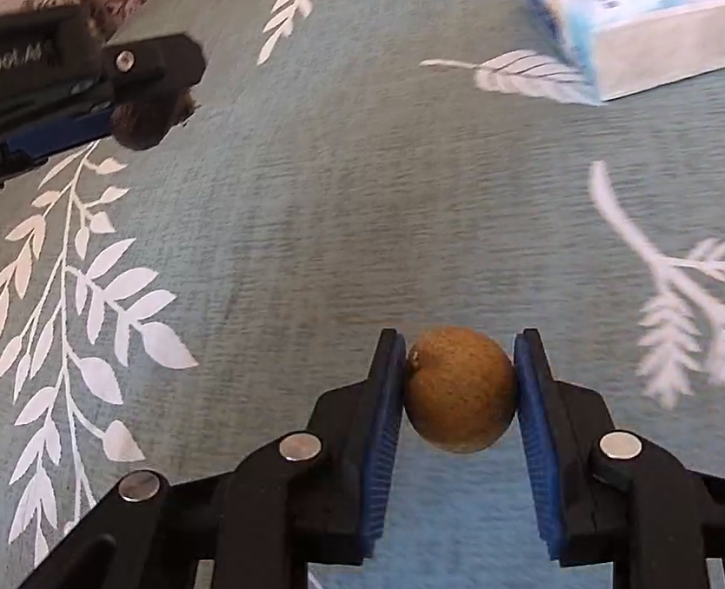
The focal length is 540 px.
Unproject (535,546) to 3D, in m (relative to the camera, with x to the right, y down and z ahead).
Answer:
(0.049, 0.079, 0.145)

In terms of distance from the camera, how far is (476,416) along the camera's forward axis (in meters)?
0.106

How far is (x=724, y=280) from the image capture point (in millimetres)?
161

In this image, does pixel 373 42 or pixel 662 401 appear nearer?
pixel 662 401

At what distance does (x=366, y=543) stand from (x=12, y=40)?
111 millimetres

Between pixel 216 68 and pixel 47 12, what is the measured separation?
0.309 m

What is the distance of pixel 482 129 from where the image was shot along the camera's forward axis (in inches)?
9.42

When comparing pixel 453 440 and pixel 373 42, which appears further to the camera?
pixel 373 42

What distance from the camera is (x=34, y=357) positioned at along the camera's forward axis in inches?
10.51

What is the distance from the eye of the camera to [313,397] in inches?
7.88

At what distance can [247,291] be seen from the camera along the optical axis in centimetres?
23.9

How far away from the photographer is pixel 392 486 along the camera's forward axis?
17.2 centimetres

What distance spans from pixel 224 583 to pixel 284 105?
0.293 m

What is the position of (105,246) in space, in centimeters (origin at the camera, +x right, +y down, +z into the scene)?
(-15.5, -2.3, 29.4)

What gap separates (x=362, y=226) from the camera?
9.27 inches

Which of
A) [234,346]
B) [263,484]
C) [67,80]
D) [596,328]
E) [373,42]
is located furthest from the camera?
[373,42]

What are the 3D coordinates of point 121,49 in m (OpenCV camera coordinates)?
(-0.072, -0.066, 0.130)

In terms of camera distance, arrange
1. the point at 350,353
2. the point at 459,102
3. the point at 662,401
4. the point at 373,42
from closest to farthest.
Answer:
the point at 662,401 → the point at 350,353 → the point at 459,102 → the point at 373,42

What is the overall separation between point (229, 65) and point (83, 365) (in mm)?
239

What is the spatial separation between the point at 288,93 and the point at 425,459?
0.780 feet

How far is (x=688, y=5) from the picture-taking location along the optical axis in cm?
18.2

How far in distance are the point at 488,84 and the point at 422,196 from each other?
0.080 m

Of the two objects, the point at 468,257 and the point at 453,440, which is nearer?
the point at 453,440
